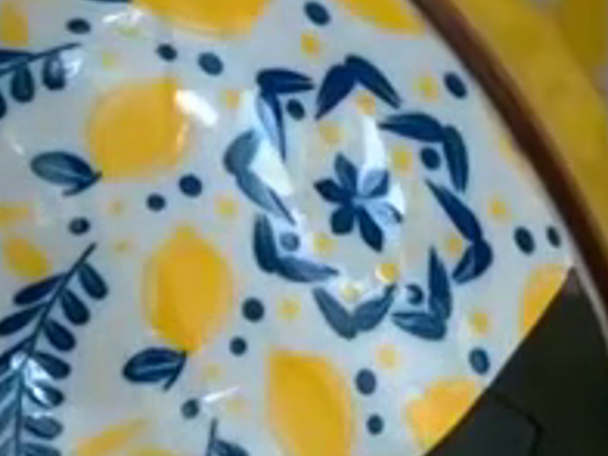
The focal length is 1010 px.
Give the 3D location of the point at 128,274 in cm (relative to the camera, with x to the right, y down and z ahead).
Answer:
(-2.6, 0.7, 16.4)

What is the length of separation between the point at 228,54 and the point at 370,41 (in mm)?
25

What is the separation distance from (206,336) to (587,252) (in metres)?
0.092

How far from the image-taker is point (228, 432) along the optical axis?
0.157m

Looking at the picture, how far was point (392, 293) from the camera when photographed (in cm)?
14.1

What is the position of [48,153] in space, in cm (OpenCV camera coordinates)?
(-3.8, -1.2, 16.3)

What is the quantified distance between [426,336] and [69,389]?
0.191 feet

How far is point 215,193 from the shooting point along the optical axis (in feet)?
0.511

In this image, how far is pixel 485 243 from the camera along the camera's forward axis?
0.419ft

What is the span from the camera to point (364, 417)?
145 millimetres

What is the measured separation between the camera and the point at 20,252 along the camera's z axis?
16.6 cm

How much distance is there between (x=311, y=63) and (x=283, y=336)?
41mm

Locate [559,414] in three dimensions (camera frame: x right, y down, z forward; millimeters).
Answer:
(18, 13, 70)

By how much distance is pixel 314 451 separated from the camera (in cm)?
14.9

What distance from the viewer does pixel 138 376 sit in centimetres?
16.3

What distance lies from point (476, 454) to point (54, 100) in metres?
0.112

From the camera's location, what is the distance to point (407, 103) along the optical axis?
13.0cm
